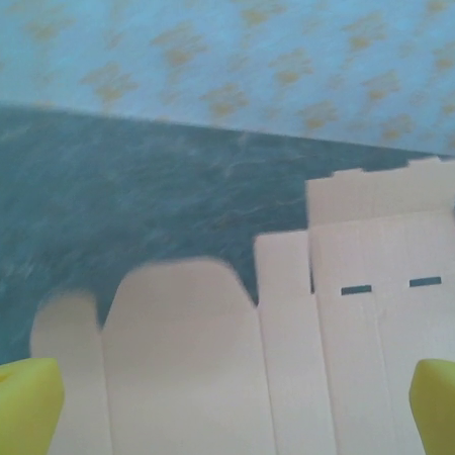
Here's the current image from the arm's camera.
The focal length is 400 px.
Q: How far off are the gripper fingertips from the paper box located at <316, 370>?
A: 18.3cm
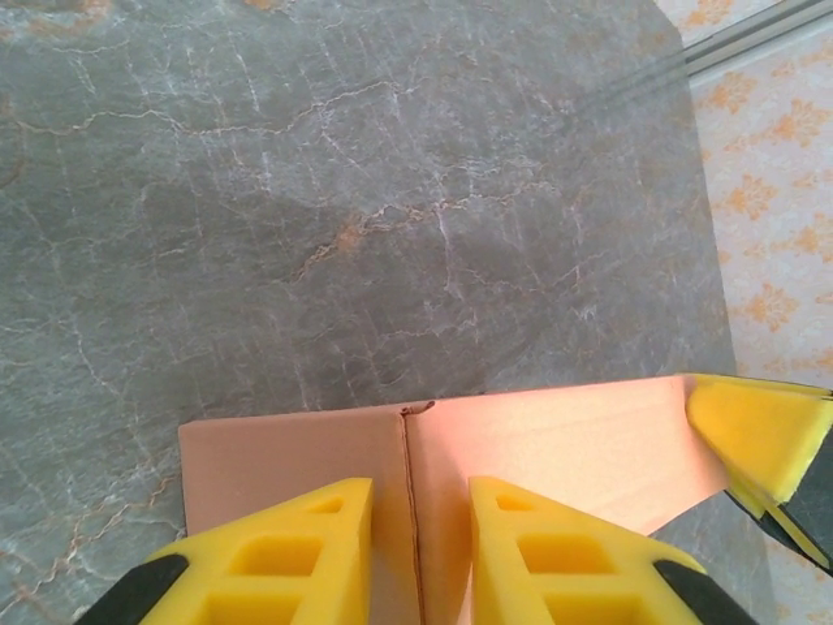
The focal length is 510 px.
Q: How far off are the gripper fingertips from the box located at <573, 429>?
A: 5.1cm
